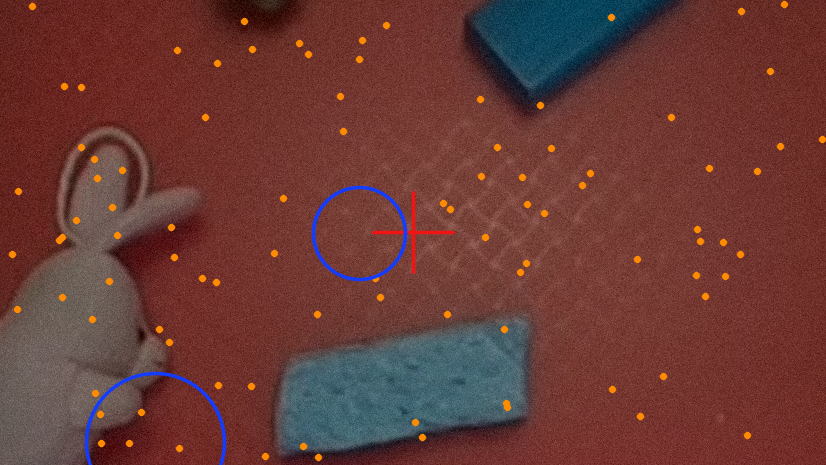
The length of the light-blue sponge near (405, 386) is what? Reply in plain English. Estimated 6.4 centimeters.
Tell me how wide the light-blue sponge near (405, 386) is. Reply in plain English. Probably around 2.6 centimeters.
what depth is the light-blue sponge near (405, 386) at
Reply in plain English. Roughly 27.0 centimeters from the viewpoint.
